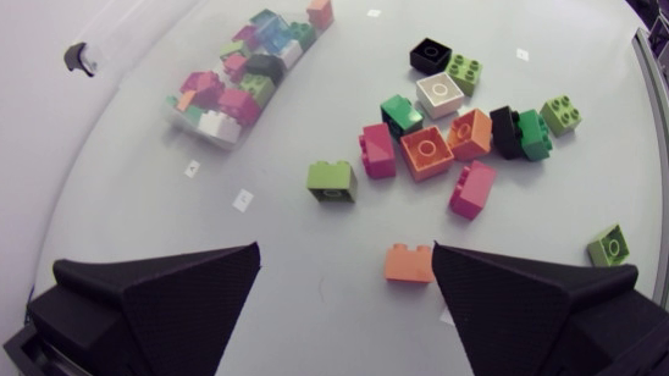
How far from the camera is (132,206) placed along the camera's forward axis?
282 mm

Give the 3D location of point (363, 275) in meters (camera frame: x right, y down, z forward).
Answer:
(0.021, 0.065, 0.198)

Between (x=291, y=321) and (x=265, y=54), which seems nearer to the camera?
(x=291, y=321)

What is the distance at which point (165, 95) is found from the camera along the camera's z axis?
0.17m

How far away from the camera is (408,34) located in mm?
279

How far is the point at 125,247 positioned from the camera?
0.26 meters

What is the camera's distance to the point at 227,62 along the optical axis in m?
0.20

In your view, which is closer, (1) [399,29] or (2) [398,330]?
(2) [398,330]

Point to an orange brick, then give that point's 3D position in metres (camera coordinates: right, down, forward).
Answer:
(410, 264), at (0.047, 0.048, 0.163)

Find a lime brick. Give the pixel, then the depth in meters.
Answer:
(331, 180), 0.197 meters

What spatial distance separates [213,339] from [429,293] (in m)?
0.16

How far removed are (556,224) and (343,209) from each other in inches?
7.08

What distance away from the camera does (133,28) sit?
393 millimetres

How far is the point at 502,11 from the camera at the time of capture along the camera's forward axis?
0.27 meters

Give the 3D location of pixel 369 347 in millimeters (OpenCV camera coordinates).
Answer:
(24, 116, 176)

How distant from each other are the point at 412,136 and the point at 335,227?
93mm

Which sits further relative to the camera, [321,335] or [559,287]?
[321,335]

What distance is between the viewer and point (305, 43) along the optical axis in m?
0.29

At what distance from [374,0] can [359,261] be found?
341 mm
